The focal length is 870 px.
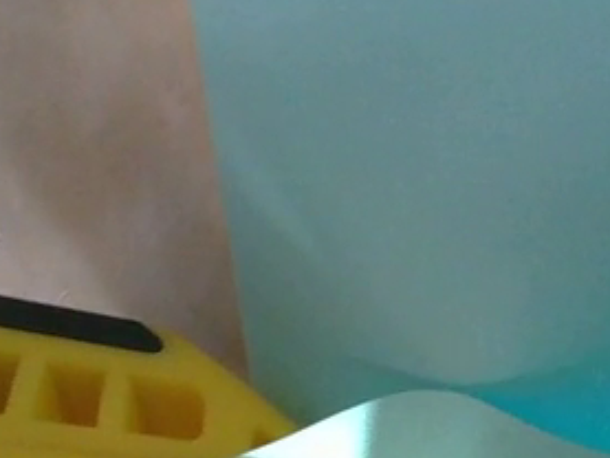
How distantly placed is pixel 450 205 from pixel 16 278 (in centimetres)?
13.5

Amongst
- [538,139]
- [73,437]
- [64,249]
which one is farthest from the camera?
[64,249]

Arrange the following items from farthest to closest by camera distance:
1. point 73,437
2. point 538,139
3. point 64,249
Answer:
point 64,249
point 73,437
point 538,139

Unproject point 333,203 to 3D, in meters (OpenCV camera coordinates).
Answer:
(0.004, -0.003, 0.115)

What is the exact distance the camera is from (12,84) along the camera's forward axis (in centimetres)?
18.9

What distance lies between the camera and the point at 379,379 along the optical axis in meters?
0.112

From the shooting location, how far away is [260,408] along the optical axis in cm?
12.1

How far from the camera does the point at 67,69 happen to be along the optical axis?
168mm

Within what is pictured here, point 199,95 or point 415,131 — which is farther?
point 199,95

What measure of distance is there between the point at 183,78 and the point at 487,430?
0.073m

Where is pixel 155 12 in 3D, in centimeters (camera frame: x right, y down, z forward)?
(-2.3, -3.4, 14.1)

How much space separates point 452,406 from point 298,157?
4.0 cm

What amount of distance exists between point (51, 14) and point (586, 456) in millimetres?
129

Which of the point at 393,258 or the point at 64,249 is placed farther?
the point at 64,249

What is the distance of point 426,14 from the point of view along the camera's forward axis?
0.097 m

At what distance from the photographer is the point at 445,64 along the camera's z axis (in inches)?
3.77

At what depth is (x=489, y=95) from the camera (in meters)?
0.092

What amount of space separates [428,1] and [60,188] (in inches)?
4.10

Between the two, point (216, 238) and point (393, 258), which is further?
point (216, 238)

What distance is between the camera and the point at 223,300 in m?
0.139

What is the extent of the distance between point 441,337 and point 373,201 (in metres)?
0.019

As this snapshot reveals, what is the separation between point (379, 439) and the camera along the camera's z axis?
0.109m

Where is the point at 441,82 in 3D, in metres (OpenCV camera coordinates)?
(0.015, -0.016, 0.097)
